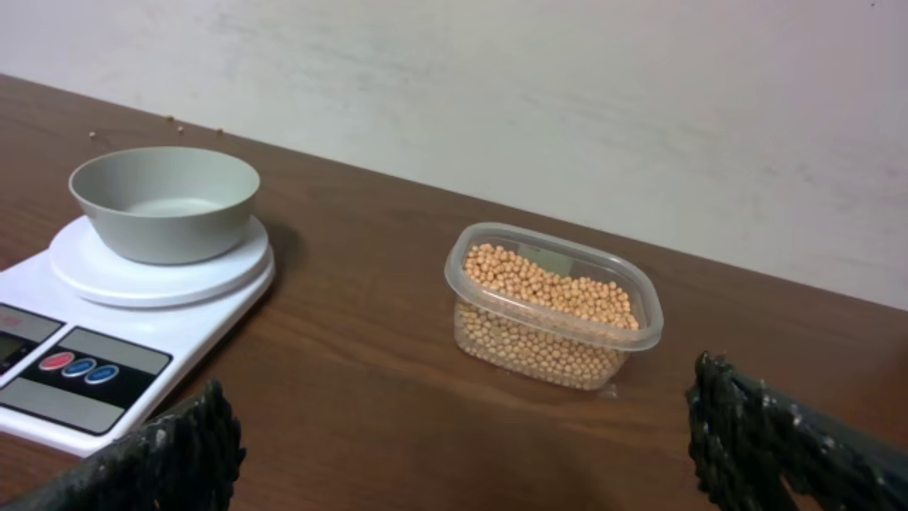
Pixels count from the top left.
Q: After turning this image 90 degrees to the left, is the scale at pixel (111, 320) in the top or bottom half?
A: bottom
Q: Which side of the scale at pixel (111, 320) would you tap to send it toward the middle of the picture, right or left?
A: left
